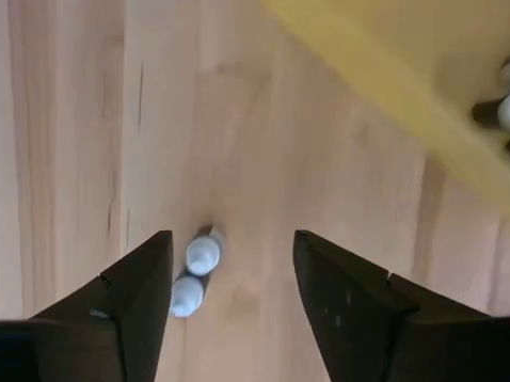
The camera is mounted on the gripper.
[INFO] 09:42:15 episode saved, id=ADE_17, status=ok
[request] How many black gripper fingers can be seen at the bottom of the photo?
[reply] There are two black gripper fingers.
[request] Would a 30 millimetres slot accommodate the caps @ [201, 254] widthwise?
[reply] yes
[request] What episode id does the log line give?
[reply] ADE_17
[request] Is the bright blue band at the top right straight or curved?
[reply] It's yellow, not blue, and looks straight.
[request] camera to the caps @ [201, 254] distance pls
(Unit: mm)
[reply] 175 millimetres
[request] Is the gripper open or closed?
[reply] The gripper is open, with a gap between its fingers.
